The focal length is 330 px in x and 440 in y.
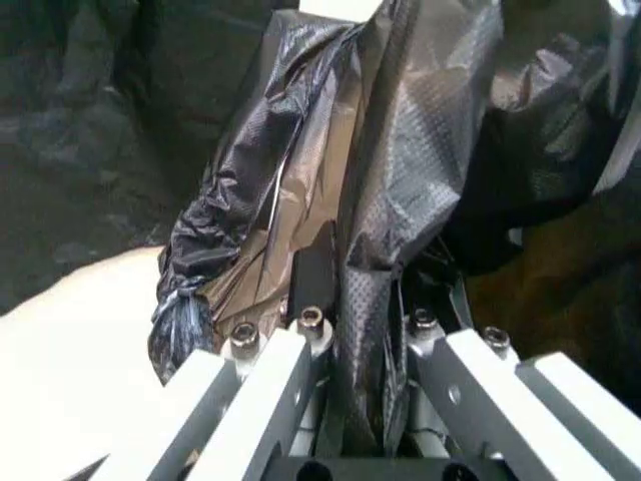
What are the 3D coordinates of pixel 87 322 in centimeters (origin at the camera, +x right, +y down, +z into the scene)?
(-26.6, 6.7, 37.1)

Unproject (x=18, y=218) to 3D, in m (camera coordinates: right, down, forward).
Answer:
(-0.231, -0.015, 0.248)

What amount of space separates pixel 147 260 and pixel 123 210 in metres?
0.06

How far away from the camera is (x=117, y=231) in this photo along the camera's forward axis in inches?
13.45

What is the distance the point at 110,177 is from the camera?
31.5cm

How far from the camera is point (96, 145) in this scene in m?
0.29

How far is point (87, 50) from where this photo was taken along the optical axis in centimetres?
25.8

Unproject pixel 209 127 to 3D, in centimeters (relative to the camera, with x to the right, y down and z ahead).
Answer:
(-11.3, -9.2, 33.9)

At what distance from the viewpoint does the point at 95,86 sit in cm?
27.8

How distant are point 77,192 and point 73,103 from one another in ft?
0.20

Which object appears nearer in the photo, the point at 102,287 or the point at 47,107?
the point at 47,107

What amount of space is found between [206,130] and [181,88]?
39 mm

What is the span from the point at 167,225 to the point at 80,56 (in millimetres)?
155

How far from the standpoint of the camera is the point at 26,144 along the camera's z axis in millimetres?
238

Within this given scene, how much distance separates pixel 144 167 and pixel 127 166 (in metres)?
0.02

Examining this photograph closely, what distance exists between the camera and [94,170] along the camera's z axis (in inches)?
11.75

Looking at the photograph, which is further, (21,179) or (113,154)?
(113,154)

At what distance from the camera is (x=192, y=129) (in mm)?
334

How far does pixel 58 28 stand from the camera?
0.757 ft

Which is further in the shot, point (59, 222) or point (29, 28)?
point (59, 222)

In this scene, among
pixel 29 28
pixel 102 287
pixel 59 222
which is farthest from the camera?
pixel 102 287

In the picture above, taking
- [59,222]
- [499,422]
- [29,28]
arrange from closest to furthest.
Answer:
[499,422] → [29,28] → [59,222]
